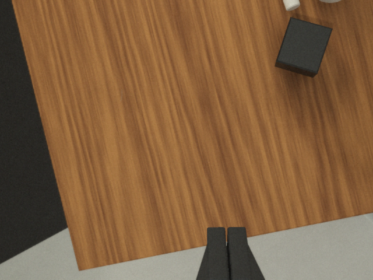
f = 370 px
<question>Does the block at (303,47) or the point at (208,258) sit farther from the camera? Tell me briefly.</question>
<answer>The more distant is the block at (303,47).</answer>
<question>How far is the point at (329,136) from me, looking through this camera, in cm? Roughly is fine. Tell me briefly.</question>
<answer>36 centimetres.</answer>
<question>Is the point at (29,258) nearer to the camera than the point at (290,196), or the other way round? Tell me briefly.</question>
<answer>Should be the point at (290,196).</answer>
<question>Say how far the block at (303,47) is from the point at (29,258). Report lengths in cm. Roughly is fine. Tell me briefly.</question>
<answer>It comes to 107 centimetres.</answer>
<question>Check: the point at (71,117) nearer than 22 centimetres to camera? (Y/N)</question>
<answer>N.</answer>
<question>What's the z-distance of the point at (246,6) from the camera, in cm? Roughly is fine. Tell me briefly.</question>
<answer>Its depth is about 37 centimetres.</answer>
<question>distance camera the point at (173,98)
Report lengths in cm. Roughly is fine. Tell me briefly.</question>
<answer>39 centimetres.</answer>
